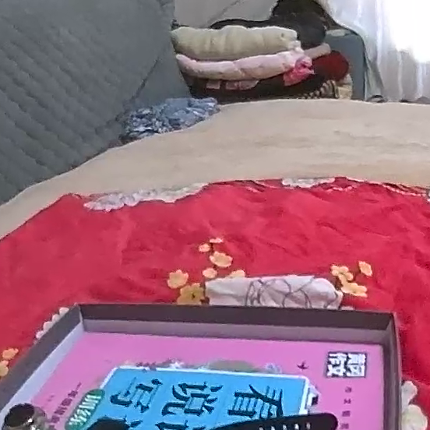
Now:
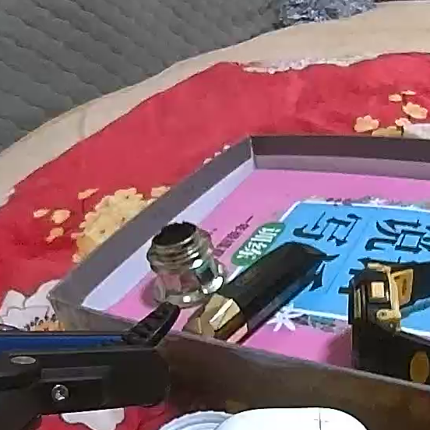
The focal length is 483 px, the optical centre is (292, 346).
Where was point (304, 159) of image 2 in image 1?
[122, 324]
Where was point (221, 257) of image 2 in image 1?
[57, 424]
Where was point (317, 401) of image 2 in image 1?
out of view
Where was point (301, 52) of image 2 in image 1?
[136, 183]
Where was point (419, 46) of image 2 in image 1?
[246, 168]
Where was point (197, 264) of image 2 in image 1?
out of view
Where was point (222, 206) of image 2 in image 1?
[57, 372]
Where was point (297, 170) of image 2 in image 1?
[118, 333]
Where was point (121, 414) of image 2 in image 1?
out of view
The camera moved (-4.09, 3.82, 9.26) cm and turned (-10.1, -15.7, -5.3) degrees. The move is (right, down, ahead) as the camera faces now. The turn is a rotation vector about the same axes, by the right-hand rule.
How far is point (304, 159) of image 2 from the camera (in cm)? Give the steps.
Match in image 1: (122, 324)
Lens distortion: too large to triangulate
Depth ≈ 35.8 cm
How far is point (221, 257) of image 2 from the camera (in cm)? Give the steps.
Match in image 1: (57, 424)
Lens distortion: too large to triangulate
Depth ≈ 28.7 cm
